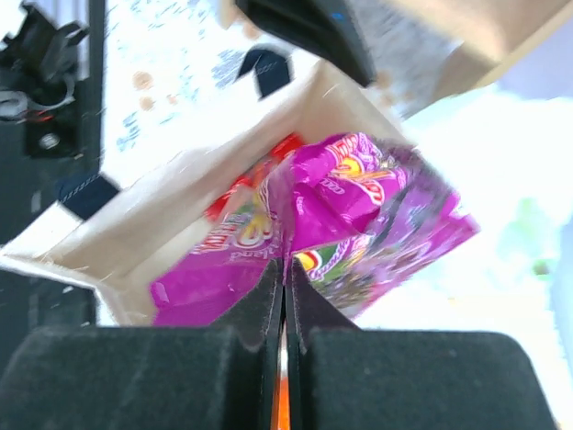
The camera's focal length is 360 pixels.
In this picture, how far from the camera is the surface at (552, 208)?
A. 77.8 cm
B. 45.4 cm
B.

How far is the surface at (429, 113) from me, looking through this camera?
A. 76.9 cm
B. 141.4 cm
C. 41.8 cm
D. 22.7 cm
C.

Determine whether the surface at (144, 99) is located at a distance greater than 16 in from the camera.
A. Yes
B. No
A.

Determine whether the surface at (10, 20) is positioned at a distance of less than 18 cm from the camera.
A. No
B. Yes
A.

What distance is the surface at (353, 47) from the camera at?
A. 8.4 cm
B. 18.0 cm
B.

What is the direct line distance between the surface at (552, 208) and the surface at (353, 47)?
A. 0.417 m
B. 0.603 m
A.

